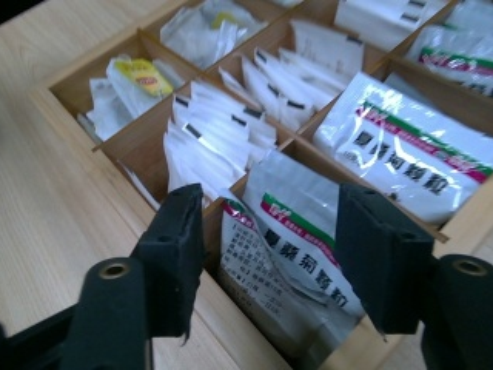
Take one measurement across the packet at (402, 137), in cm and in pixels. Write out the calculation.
True size: about 6.7 cm
Endpoints: (341, 96), (476, 188)
Size in the image = sqrt((476 - 341)^2 + (188 - 96)^2) = 163 px
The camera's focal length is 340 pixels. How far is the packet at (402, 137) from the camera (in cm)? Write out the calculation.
Distance = focal length * true size / size in the image = 340 * 6.7 / 163 = 14.0 cm
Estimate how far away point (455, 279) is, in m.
0.062
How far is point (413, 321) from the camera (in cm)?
7.3
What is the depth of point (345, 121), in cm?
15.4
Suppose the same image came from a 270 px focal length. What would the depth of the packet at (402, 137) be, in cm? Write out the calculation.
Distance = focal length * true size / size in the image = 270 * 6.7 / 163 = 11.1 cm
